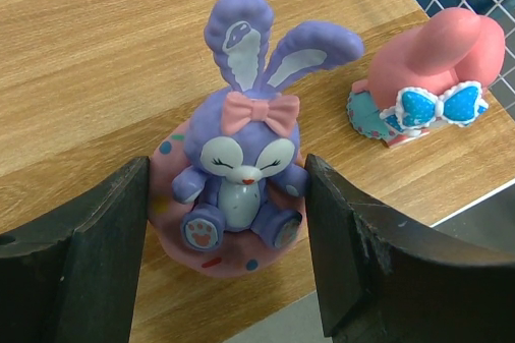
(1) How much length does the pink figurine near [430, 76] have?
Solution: approx. 67 mm
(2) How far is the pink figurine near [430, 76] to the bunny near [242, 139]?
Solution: approx. 70 mm
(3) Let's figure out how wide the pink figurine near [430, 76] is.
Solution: approx. 36 mm
